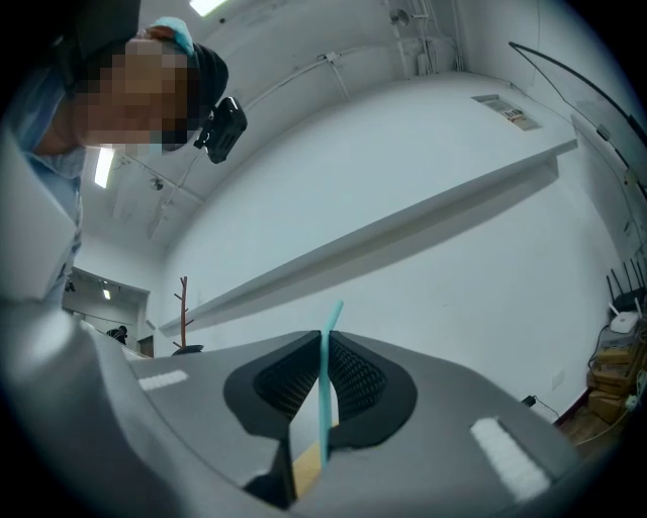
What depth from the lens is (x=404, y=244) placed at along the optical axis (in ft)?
2.239

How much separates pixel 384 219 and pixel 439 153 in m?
0.488

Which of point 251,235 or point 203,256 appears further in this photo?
point 203,256

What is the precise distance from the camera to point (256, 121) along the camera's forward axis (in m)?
1.290

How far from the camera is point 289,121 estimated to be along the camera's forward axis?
4.562ft

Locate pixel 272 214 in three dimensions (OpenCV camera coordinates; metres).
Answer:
(-0.340, -0.270, 0.942)

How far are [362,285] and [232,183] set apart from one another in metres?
1.843

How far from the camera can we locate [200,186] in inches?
67.57

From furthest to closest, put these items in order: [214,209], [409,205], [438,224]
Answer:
[214,209], [438,224], [409,205]

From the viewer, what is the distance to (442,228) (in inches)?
24.46

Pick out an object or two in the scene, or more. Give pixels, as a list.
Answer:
- straw [326, 385]

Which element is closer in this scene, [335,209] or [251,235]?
[335,209]

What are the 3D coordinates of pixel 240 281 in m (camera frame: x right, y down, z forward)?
(-0.528, 0.156, 0.872)

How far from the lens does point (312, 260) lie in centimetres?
80.2

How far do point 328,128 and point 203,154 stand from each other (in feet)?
5.111

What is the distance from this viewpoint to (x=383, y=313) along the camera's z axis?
2.055 feet

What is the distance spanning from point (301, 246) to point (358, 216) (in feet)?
1.004

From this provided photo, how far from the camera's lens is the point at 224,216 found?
131.4 cm
